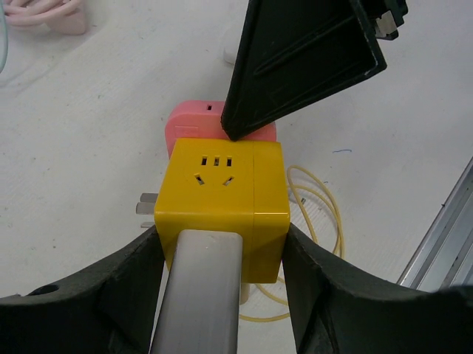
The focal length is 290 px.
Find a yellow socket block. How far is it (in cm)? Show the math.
Position in the image: (224, 184)
Endpoints: (155, 207), (289, 213)
Span in pixels = √((289 - 155)² + (213 - 207)²) = 134 px
Actual span ≈ 5.6 cm
Distance = focal length · actual span / span in pixels = 290 · 5.6 / 134 = 12.1 cm
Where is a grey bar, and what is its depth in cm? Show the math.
Position in the image: (197, 321)
Endpoints: (165, 291), (238, 295)
Span in pixels = √((238 - 165)² + (295 - 291)²) = 73 px
Actual span ≈ 2.5 cm
Distance = focal length · actual span / span in pixels = 290 · 2.5 / 73 = 9.9 cm
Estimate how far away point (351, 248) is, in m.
0.309
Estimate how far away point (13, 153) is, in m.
0.279
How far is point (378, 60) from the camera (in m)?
0.113
